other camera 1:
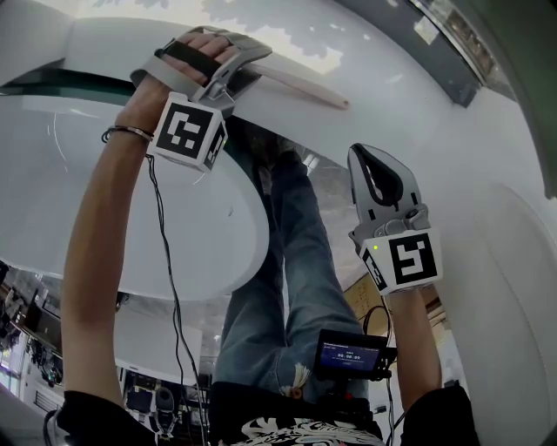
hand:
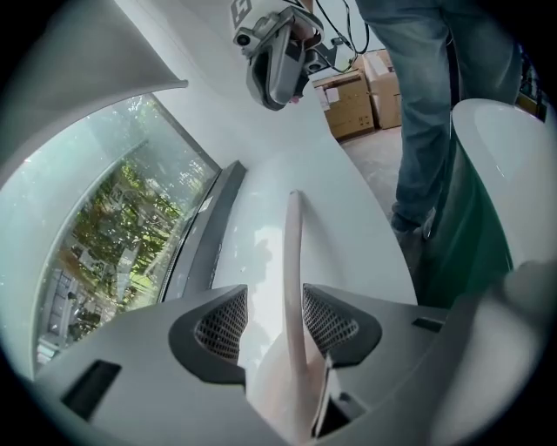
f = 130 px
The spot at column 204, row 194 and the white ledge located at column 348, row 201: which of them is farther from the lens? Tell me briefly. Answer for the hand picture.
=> Probably the spot at column 204, row 194.
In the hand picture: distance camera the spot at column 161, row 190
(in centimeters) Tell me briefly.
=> Roughly 31.6 cm from the viewpoint.
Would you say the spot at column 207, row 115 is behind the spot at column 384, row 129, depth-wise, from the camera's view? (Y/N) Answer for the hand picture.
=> N.
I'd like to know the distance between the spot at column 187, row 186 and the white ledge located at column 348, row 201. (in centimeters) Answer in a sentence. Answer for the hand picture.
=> The distance is about 47.5 cm.
